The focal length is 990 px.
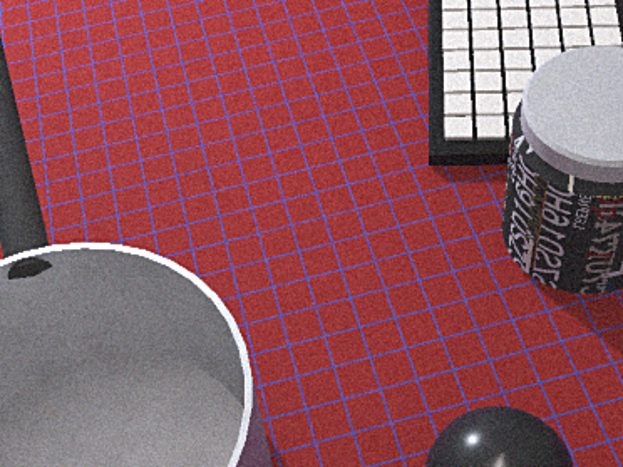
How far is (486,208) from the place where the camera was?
1.867 feet

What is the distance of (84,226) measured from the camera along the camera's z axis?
1.929 feet

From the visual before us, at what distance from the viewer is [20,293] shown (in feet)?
1.551

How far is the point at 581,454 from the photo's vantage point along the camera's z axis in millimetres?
473

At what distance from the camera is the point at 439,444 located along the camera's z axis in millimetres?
427

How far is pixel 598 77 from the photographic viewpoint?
18.77 inches

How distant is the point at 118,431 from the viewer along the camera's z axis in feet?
1.638

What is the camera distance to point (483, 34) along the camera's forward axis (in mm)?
633

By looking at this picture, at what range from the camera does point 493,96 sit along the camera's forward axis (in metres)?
0.599
